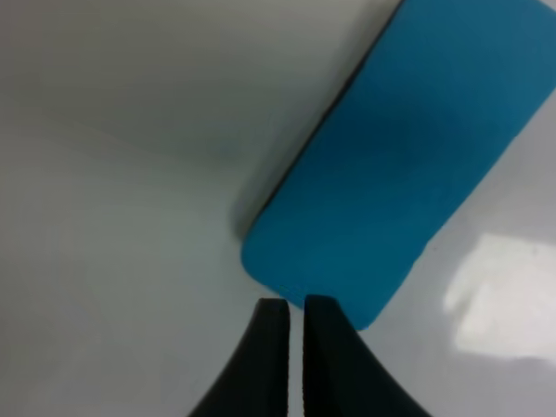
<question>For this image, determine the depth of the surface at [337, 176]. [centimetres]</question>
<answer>16.6 cm.</answer>
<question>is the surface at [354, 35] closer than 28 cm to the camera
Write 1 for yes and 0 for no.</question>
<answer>1</answer>
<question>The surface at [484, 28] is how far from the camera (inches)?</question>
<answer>6.0 in.</answer>
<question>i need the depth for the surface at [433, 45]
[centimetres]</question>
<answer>15.6 cm.</answer>
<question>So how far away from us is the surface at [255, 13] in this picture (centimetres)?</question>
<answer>17.2 cm.</answer>
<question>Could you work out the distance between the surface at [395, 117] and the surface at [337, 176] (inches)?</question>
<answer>0.9 in.</answer>
